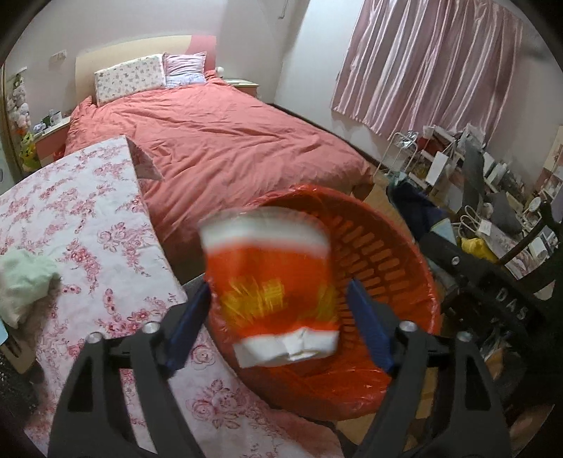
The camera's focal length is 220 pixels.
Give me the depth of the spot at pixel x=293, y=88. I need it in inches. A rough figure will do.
Around 99 inches
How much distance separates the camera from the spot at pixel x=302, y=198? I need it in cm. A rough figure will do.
Around 29 centimeters
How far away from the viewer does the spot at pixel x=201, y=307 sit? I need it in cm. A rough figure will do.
Around 9 centimeters
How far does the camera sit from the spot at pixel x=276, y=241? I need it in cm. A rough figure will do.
Around 10 centimeters
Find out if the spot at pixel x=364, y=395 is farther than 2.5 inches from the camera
Yes
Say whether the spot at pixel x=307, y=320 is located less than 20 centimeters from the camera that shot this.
Yes
